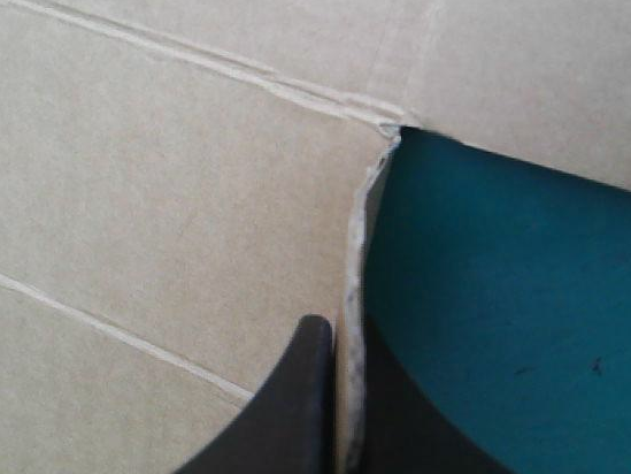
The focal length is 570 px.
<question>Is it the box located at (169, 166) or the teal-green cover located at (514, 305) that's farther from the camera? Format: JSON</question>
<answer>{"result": "box"}</answer>
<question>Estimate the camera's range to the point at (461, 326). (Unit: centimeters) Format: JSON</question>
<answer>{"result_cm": 16.5}</answer>
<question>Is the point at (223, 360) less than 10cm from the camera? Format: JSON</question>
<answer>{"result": false}</answer>
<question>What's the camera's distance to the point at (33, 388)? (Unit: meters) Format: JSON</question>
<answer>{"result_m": 0.246}</answer>
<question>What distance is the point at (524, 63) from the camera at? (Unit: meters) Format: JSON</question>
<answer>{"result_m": 0.132}</answer>
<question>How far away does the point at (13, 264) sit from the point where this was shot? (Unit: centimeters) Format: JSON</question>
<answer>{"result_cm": 22.4}</answer>
